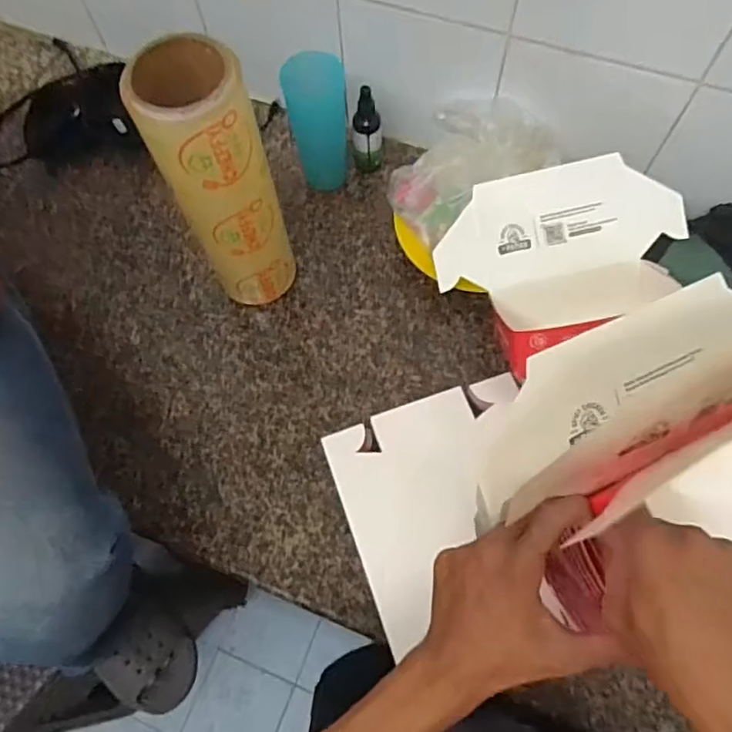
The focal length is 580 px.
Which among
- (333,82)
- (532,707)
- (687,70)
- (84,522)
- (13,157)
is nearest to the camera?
(84,522)

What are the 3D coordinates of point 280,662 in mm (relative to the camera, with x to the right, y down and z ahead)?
(-201, 700, 1371)

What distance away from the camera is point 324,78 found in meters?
0.684

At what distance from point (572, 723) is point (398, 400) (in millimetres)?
365

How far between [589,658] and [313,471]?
1.157ft

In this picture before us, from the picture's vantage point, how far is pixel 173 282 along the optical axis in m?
0.753

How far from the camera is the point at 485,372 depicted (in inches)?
27.60

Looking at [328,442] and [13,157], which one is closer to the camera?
[328,442]

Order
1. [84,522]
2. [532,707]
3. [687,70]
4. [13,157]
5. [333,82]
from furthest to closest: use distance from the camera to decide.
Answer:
[13,157] → [333,82] → [687,70] → [532,707] → [84,522]

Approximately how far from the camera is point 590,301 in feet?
2.267

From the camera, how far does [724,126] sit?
2.108 feet

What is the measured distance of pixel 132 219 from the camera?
2.602ft

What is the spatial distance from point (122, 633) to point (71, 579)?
1.440 ft

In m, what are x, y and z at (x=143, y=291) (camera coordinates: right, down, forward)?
(-0.288, -0.096, 0.751)

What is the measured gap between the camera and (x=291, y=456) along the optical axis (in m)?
0.664

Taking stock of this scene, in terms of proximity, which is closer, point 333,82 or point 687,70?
point 687,70

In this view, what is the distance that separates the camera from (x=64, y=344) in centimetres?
71.7

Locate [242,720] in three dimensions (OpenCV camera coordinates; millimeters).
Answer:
(-281, 808, 1320)

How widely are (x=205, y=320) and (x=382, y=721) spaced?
50.4 centimetres

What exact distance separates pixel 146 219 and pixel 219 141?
1.194 ft

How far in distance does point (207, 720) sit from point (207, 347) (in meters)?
1.026

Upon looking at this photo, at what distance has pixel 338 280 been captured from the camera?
2.449 ft

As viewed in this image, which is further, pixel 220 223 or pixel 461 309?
pixel 461 309
